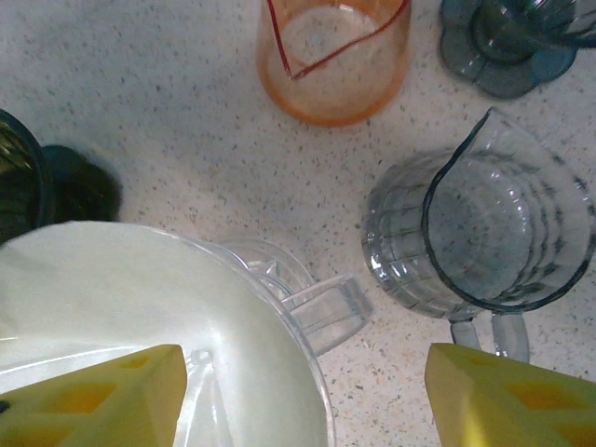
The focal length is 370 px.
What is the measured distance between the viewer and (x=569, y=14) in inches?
8.88

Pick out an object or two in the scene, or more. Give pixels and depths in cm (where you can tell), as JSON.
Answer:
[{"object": "filter", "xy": [121, 280]}, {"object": "orange cup", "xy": [331, 65], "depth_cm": 26.3}, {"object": "grey glass pitcher", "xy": [484, 233]}]

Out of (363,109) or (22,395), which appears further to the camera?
(363,109)

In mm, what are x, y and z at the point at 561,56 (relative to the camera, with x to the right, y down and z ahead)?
(179, -117, 247)

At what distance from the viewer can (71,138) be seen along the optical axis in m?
0.268

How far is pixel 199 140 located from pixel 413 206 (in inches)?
6.35

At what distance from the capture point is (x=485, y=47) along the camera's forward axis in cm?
24.9

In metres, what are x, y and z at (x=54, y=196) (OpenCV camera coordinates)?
(-0.125, -0.015, 0.185)

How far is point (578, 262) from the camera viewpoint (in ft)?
0.522

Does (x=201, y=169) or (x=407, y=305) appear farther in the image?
(x=201, y=169)

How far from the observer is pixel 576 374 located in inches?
9.63

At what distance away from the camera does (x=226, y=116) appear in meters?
0.264

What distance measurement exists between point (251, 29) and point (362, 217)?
6.32 inches

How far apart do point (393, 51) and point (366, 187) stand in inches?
3.96

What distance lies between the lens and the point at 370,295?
0.829 feet

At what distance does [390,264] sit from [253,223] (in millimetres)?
101

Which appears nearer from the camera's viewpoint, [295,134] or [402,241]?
[402,241]

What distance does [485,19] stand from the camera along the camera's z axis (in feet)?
0.782
